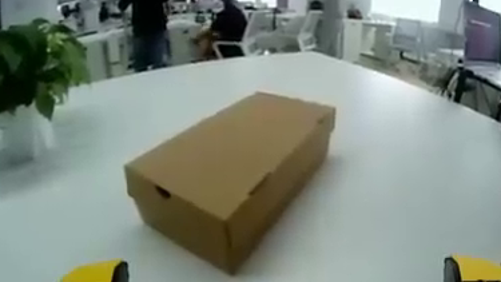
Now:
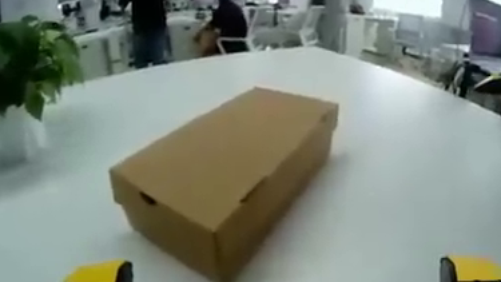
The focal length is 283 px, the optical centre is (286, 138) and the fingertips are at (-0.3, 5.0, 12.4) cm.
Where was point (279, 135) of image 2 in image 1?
[280, 137]
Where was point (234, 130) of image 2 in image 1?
[238, 131]
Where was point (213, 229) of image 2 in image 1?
[224, 218]
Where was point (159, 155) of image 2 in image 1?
[170, 153]
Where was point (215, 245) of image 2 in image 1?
[226, 233]
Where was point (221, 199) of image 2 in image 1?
[230, 192]
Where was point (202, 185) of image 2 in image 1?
[212, 179]
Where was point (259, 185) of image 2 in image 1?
[264, 180]
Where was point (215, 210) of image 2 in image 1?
[225, 202]
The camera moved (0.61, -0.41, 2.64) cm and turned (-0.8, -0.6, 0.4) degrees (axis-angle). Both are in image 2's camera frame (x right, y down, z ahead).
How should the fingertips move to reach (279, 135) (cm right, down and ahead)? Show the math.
Match in image 1: (280, 137)
Lens distortion: small
Without the rotation = (280, 137) rotated by (0.8, 0.6, -0.4) degrees = (283, 133)
Shift in x = 283 - 279 = 4 px, too small to triangulate
Depth: about 34.1 cm
Right of the camera = (x - centre x) * depth / focal length = (279 - 286) * 34.1 / 283 = -0.8 cm
Down from the camera = (y - centre y) * depth / focal length = (135 - 138) * 34.1 / 283 = -0.4 cm
Offset = (right, down, depth) - fingertips = (-0.8, -0.4, 34.1) - (-0.3, 5.0, 12.4) = (-0.5, -5.4, 21.7) cm
Would closing now pinch that exact spot? no
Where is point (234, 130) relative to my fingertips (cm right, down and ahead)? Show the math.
Match in image 1: (238, 131)
Lens distortion: small
Without the rotation = (238, 131) rotated by (0.8, 0.6, -0.4) degrees = (241, 127)
Shift in x = 241 - 234 = 7 px, too small to triangulate
Depth: about 34.9 cm
Right of the camera = (x - centre x) * depth / focal length = (234 - 286) * 34.9 / 283 = -6.4 cm
Down from the camera = (y - centre y) * depth / focal length = (130 - 138) * 34.9 / 283 = -1.0 cm
Offset = (right, down, depth) - fingertips = (-6.4, -1.0, 34.9) - (-0.3, 5.0, 12.4) = (-6.1, -6.0, 22.5) cm
Would closing now pinch that exact spot? no
